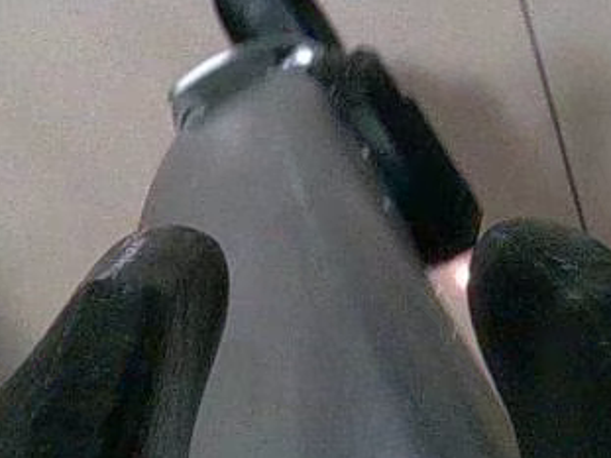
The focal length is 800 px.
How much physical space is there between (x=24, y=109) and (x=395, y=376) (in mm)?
529

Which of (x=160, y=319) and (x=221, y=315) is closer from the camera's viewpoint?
(x=160, y=319)

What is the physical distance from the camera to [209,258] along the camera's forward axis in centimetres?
10.1

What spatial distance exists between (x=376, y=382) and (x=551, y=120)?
52.3 cm

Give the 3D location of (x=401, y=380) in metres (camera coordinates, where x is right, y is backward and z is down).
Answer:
(0.015, -0.127, 0.023)

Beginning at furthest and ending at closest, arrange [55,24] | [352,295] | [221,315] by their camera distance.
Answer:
1. [55,24]
2. [352,295]
3. [221,315]

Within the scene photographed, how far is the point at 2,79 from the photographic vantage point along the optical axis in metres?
0.585

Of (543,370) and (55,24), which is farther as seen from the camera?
(55,24)

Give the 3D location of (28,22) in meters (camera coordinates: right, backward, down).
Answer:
(-0.202, -0.573, -0.151)

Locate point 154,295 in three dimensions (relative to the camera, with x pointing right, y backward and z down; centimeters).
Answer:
(-1.5, -8.0, 0.7)

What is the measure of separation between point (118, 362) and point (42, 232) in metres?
0.582

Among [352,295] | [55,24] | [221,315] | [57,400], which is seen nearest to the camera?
[57,400]

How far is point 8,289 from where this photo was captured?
0.633 meters

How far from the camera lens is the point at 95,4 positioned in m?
0.571

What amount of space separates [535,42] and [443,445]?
51.9cm

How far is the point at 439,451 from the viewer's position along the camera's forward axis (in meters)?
0.116

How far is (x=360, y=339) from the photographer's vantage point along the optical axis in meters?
0.134

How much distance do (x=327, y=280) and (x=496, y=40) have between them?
47.8cm

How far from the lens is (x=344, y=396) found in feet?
0.400

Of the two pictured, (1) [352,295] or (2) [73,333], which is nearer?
(2) [73,333]

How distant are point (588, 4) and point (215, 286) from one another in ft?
1.793

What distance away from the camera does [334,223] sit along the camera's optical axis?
175mm

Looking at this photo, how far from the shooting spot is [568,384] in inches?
3.09
